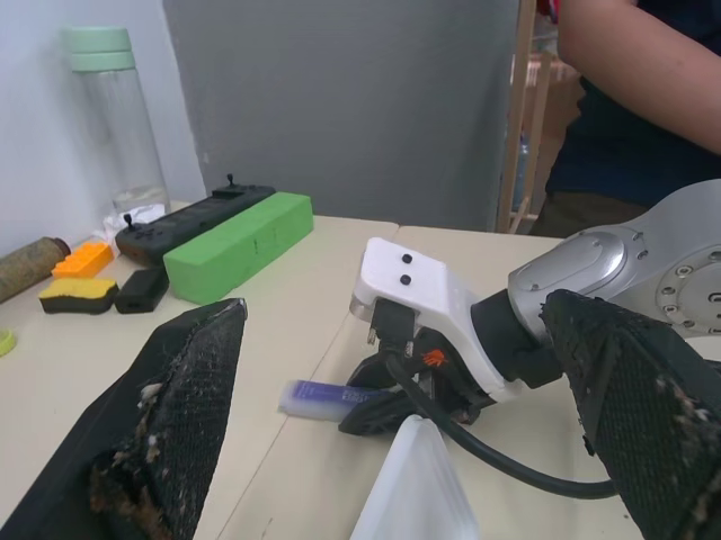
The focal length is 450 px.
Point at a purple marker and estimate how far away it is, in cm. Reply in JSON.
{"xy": [319, 396], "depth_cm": 31.5}
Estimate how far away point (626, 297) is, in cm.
19.8
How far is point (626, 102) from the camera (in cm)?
53.1
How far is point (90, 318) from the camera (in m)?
0.437
